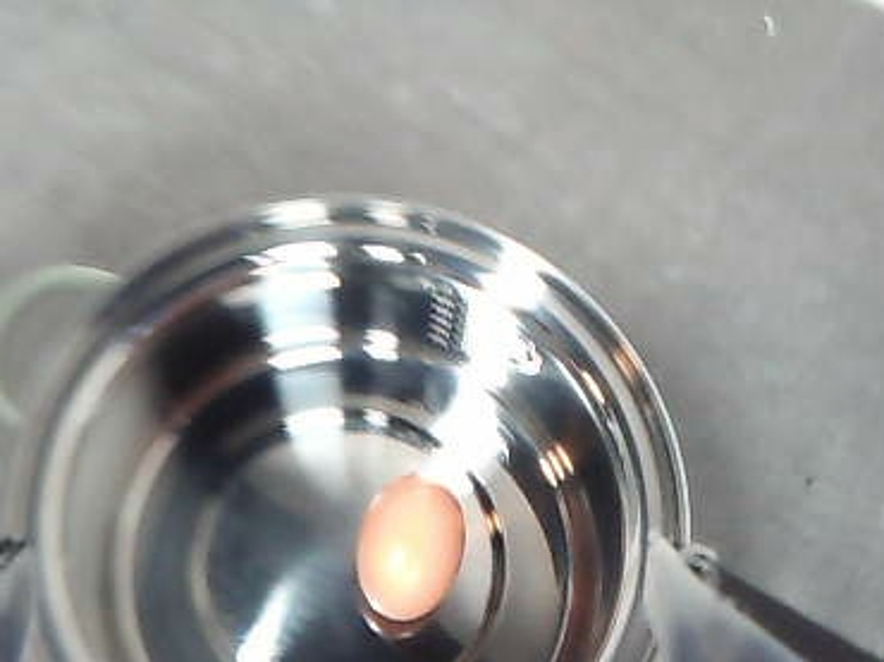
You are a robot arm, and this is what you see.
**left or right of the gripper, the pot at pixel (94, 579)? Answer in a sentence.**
Pretty sure it's left.

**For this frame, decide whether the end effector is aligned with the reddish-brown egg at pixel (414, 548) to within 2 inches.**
no

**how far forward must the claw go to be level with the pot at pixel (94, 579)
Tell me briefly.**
About 8.3 inches, forward only.

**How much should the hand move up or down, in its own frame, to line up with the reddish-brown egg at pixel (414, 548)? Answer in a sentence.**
It's 5.5 inches down.

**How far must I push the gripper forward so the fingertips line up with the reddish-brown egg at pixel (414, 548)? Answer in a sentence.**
That'd be 9.3 inches.

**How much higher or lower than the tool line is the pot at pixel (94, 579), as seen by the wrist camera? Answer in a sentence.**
Nudge it 5.5 inches down.

